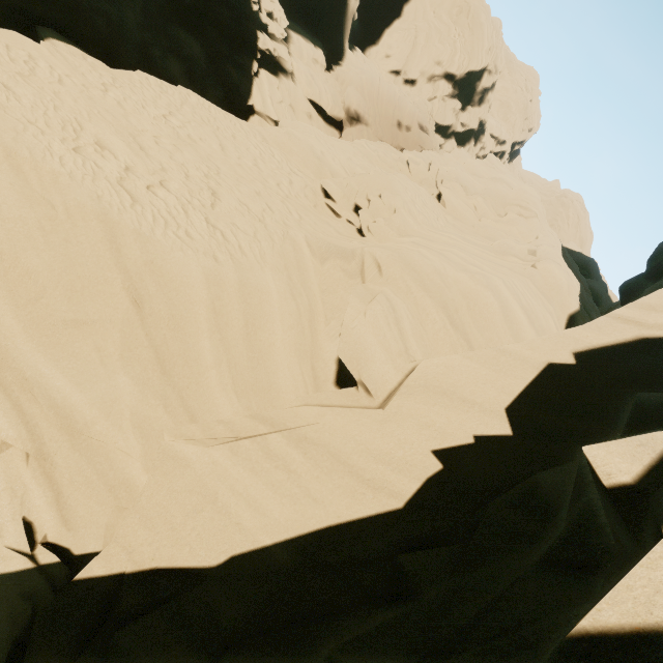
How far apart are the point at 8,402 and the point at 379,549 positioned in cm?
538

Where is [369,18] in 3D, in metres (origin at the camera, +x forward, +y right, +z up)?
(34.41, 3.92, 32.52)

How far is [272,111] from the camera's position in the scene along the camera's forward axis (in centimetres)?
1989

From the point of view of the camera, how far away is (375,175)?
43.0 feet

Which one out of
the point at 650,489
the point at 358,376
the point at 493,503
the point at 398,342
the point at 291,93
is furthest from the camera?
the point at 291,93

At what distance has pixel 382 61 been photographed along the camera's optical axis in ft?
117

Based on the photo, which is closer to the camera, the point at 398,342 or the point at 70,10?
the point at 398,342

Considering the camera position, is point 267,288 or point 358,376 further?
point 267,288

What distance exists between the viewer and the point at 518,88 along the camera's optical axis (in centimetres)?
5822

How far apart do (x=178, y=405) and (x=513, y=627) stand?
565 cm

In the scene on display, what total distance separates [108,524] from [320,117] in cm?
2854

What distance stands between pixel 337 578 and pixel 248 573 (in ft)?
3.10

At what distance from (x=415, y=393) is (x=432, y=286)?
3.29 metres

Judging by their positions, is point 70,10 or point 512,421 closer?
point 512,421

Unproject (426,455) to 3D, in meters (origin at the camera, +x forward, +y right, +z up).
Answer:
(4.42, 1.26, -1.65)

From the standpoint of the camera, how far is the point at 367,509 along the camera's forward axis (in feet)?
13.3

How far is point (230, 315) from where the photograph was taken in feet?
22.2

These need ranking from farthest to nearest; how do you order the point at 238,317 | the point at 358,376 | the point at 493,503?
1. the point at 238,317
2. the point at 358,376
3. the point at 493,503

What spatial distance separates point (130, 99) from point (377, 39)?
37.3 m

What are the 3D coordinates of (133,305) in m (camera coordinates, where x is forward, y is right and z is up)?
(5.70, -3.41, 0.45)

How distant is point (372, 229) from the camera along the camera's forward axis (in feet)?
35.7

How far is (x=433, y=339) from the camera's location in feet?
24.0

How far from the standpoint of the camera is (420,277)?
24.8ft
